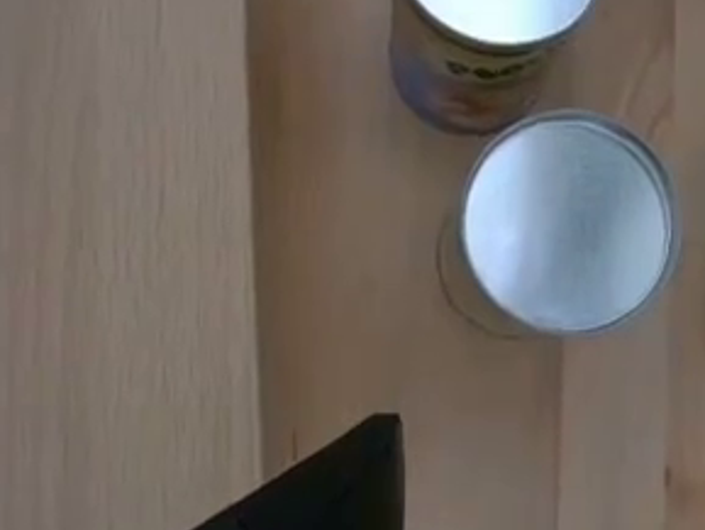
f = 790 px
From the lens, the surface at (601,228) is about 23 cm away.
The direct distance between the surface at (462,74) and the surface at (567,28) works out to 4 cm.
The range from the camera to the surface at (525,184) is 23 cm.
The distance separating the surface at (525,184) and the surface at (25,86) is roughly 13 cm.
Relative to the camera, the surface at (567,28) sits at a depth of 24 cm.
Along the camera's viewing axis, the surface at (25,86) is 19 cm out.
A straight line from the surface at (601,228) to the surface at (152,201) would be 12 cm long.
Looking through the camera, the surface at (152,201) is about 18 cm away.
